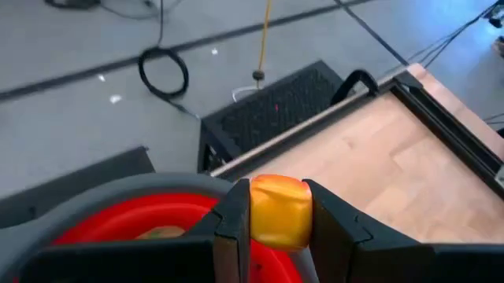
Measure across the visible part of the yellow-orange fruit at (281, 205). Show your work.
Actual size ~ 2.5 cm
Endpoints: (281, 175), (281, 249)
Apparent size = 249 - 175 = 74 px
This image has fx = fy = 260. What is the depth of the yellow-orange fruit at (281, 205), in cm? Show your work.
Distance = focal length * actual size / apparent size = 260 * 2.5 / 74 = 8.8 cm
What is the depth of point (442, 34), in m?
2.719
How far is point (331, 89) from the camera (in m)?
0.979
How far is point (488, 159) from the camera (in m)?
0.558
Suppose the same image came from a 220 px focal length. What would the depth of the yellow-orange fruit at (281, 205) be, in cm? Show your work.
Distance = focal length * actual size / apparent size = 220 * 2.5 / 74 = 7.4 cm
